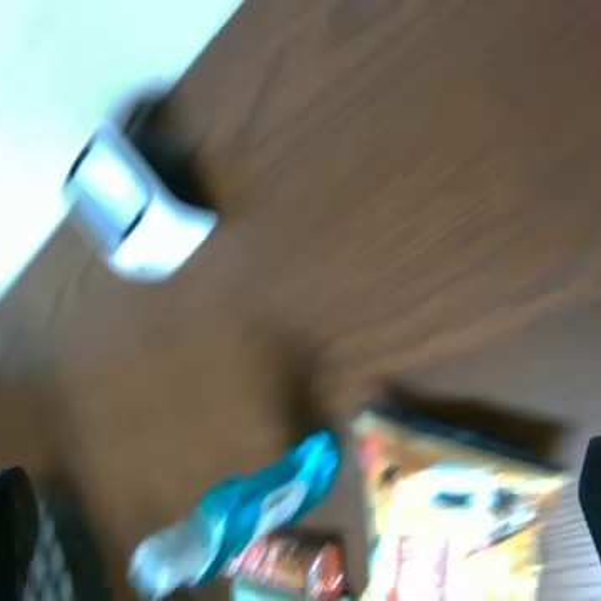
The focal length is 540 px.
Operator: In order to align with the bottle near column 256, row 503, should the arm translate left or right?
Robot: I'd say left.
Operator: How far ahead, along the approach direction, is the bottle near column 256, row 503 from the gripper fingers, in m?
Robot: About 0.206 m along the axis.
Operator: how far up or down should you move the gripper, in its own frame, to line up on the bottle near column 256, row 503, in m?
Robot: It's 0.210 m down in the gripper's frame.
